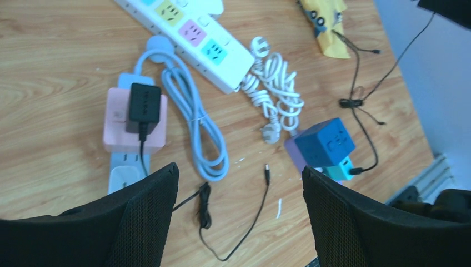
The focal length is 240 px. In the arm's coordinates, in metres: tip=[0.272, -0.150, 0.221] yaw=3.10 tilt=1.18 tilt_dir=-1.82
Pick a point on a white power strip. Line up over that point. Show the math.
White power strip: at (208, 47)
Where the gripper would land: (172, 183)
Offset right in the image ~ 0.029 m
Offset up in the image ~ 0.204 m
Image right, in the arm's axes = (cos(yaw), sin(yaw)) = (cos(3.10), sin(3.10)) = (-0.999, 0.042)
Image up, in the arm's axes = (-sin(yaw), cos(yaw)) = (-0.042, -0.999)
Move = offset right * image right + offset up * image up = 0.029 * (-0.999, 0.042) + 0.204 * (-0.042, -0.999) = (-0.038, -0.203) m
Goal = tip + move = (0.272, -0.150) + (-0.038, -0.203) = (0.234, -0.353) m
Length of the move = sqrt((-0.038)**2 + (-0.203)**2) = 0.207 m
Lined up before the move (within 0.02 m)? 0.207 >= 0.02, so no
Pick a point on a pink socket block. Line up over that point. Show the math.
Pink socket block: at (120, 141)
Where the gripper would land: (172, 183)
Offset right in the image ~ -0.071 m
Offset up in the image ~ 0.033 m
Image right, in the arm's axes = (cos(yaw), sin(yaw)) = (cos(3.10), sin(3.10)) = (-0.999, 0.042)
Image up, in the arm's axes = (-sin(yaw), cos(yaw)) = (-0.042, -0.999)
Move = offset right * image right + offset up * image up = -0.071 * (-0.999, 0.042) + 0.033 * (-0.042, -0.999) = (0.070, -0.036) m
Goal = tip + move = (0.272, -0.150) + (0.070, -0.036) = (0.342, -0.186) m
Length of the move = sqrt(0.070**2 + (-0.036)**2) = 0.079 m
Lined up before the move (within 0.02 m)? 0.079 >= 0.02, so no
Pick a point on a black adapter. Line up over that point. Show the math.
Black adapter: at (143, 119)
Where the gripper would land: (172, 183)
Offset right in the image ~ -0.055 m
Offset up in the image ~ 0.044 m
Image right, in the arm's axes = (cos(yaw), sin(yaw)) = (cos(3.10), sin(3.10)) = (-0.999, 0.042)
Image up, in the arm's axes = (-sin(yaw), cos(yaw)) = (-0.042, -0.999)
Move = offset right * image right + offset up * image up = -0.055 * (-0.999, 0.042) + 0.044 * (-0.042, -0.999) = (0.053, -0.046) m
Goal = tip + move = (0.272, -0.150) + (0.053, -0.046) = (0.325, -0.196) m
Length of the move = sqrt(0.053**2 + (-0.046)**2) = 0.070 m
Lined up before the move (within 0.02 m)? 0.070 >= 0.02, so no
